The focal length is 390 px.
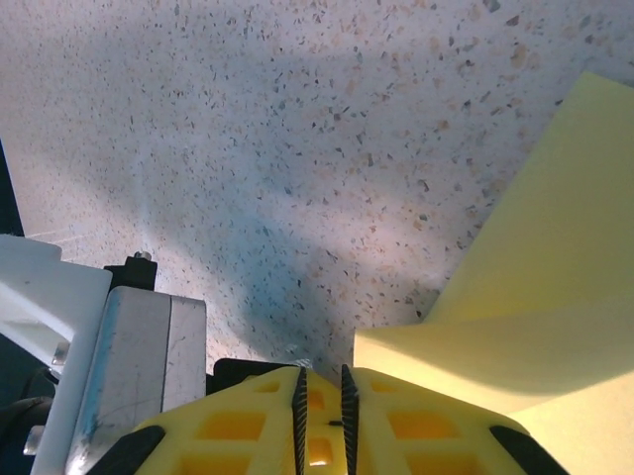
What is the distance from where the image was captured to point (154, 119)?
0.23 metres

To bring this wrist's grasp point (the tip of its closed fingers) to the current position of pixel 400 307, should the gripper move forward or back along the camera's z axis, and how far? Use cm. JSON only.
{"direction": "forward", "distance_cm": 5.1}

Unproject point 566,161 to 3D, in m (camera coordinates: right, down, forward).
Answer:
(0.063, -0.020, 0.098)

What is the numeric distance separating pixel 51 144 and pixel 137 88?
20.5 cm

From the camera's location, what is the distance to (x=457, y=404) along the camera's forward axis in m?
0.07

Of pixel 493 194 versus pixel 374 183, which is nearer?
pixel 493 194

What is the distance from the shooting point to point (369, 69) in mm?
128

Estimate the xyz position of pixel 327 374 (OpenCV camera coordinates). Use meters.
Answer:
(0.004, 0.062, 0.182)

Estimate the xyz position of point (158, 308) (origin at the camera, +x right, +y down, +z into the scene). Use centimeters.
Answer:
(-4.1, 1.7, 9.8)

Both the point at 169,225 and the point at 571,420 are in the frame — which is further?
the point at 169,225

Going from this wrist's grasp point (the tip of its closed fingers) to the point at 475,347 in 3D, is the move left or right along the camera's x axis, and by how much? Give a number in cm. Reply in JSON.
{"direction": "right", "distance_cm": 4.8}

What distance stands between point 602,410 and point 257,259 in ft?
0.48

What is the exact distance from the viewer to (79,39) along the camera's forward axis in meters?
0.27

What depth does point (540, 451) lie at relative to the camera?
2.18 inches

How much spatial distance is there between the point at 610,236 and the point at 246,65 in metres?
0.15

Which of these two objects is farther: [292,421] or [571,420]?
[571,420]

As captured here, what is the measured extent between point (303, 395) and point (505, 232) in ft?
0.24

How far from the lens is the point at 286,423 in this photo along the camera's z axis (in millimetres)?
64

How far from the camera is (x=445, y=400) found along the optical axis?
7.1 centimetres

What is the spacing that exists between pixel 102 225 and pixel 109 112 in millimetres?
107

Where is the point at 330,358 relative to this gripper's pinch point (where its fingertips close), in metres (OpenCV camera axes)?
(0.004, 0.019, 0.084)

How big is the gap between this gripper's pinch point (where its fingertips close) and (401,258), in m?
0.06

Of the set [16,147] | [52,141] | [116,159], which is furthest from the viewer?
[16,147]

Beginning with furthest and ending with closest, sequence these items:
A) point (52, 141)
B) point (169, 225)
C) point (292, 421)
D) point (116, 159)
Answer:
point (52, 141) → point (116, 159) → point (169, 225) → point (292, 421)

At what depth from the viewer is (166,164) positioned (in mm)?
233

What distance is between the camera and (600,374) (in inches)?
3.93

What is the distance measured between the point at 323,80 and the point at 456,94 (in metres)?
0.05
